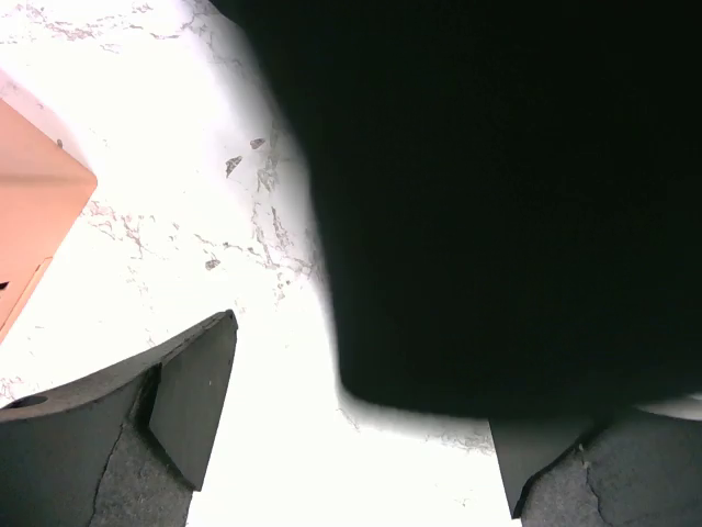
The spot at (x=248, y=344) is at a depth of twenty-eight centimetres.
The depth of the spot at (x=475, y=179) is twenty-four centimetres.
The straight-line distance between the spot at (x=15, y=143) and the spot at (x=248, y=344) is seventeen centimetres.
